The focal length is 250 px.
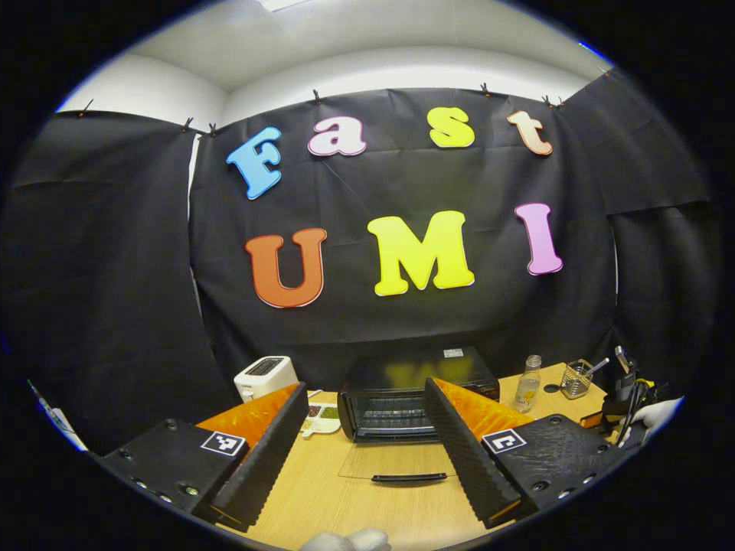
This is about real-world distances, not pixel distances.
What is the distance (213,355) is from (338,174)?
0.901 metres

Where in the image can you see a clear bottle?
(529,383)

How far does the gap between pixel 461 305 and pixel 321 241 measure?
19.83 inches

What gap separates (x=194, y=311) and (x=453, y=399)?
3.088 feet

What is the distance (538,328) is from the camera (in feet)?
2.219

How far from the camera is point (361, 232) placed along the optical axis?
0.770 meters

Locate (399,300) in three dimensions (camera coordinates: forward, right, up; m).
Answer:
(0.749, 0.099, -0.087)

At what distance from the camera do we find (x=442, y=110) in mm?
725

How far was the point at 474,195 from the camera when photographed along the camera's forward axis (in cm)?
72.6

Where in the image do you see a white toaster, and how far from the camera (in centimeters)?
[265, 376], 55.7 centimeters

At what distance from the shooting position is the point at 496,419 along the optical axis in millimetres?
82

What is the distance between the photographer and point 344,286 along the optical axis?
2.520ft

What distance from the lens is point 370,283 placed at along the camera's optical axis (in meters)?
0.761

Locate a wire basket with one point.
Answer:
(575, 377)

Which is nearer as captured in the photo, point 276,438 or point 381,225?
point 276,438

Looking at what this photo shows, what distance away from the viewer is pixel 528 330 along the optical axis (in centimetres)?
68.2

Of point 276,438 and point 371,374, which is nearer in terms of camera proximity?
point 276,438

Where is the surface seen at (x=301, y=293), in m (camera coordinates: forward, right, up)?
(0.776, -0.216, -0.066)

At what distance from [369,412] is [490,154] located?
100.3 cm
